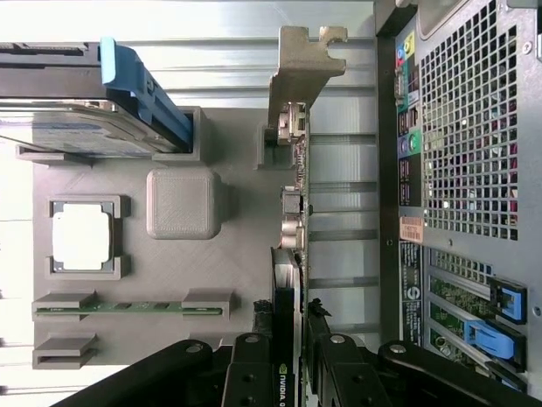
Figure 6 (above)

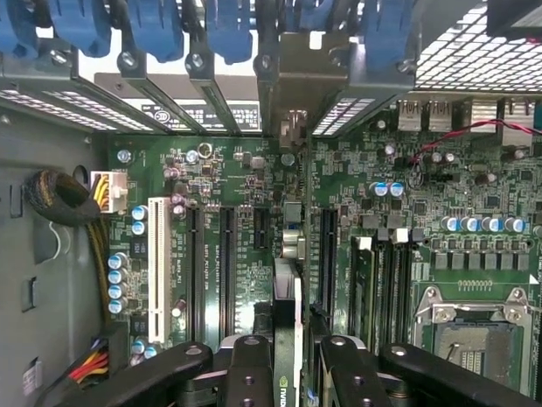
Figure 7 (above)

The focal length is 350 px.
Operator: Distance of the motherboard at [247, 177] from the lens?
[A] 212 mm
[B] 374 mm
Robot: A
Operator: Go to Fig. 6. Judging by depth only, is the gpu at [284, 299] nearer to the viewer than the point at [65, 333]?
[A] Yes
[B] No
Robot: A
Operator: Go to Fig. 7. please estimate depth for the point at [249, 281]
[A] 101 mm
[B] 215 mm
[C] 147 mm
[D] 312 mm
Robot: B
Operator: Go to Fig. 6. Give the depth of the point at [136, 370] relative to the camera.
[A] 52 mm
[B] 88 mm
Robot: B
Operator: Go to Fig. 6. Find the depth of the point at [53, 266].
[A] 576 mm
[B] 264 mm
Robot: B
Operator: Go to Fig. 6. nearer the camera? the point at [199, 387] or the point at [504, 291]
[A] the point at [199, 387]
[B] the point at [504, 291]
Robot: A
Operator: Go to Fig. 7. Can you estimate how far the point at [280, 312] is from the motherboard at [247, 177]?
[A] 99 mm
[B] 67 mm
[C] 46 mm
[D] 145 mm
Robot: A
